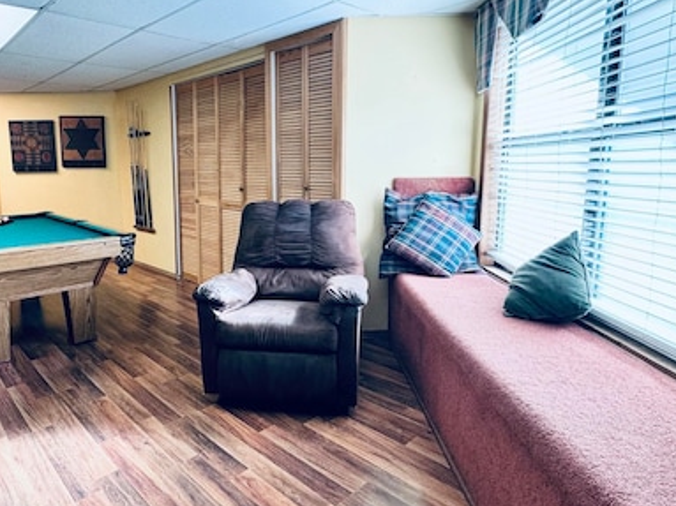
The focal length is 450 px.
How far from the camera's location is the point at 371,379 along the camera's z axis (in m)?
2.69

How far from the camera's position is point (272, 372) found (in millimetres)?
2215

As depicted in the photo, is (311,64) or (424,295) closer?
(424,295)

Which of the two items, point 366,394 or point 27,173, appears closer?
point 366,394

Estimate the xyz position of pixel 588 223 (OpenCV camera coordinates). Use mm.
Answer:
(1069, -140, 2137)

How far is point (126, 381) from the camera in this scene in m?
2.49

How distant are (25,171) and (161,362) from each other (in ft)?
13.2

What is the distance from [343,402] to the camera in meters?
2.30

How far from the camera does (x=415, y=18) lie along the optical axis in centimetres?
295

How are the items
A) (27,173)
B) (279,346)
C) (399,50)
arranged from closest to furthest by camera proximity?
(279,346), (399,50), (27,173)

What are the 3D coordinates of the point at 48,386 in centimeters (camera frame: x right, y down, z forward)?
(-166, 76, 237)

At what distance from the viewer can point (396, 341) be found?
3010mm

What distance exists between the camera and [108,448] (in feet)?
6.30

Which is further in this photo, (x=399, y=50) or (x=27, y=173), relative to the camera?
(x=27, y=173)

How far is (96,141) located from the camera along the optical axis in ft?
17.6

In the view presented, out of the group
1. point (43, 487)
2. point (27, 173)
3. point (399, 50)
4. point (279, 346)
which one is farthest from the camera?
point (27, 173)

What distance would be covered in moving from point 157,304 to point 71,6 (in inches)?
98.0

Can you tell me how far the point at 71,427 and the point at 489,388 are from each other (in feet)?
6.17

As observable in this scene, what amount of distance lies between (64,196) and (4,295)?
3441mm

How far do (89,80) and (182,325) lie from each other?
118 inches

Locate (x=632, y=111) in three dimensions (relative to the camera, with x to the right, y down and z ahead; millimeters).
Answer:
(1095, -544, 1857)

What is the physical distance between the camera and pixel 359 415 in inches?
91.3

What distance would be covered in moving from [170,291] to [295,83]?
7.87 feet
